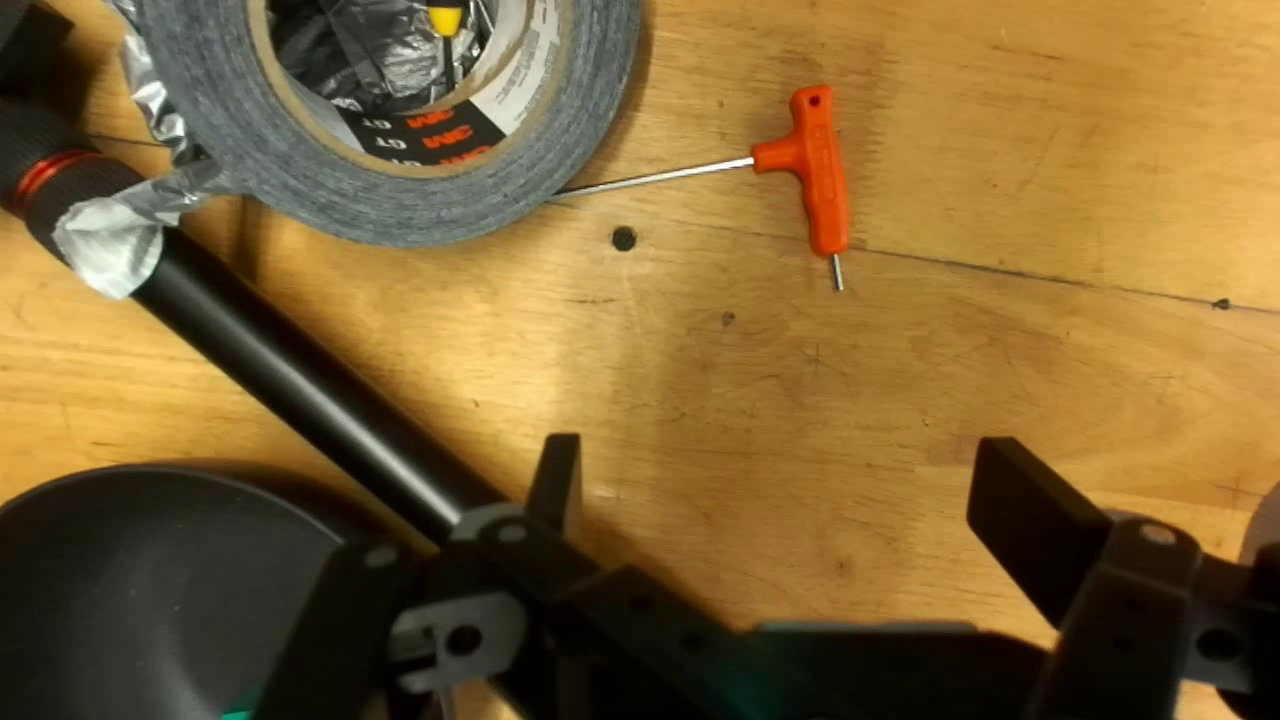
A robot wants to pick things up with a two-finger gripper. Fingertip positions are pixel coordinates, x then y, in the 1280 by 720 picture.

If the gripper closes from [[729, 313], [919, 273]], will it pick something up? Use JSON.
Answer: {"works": false, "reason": "misses"}

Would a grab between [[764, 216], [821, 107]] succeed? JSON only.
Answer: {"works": false, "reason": "finger_hits_object"}

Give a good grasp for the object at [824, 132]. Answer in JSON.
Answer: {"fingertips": [[727, 196], [867, 164]]}

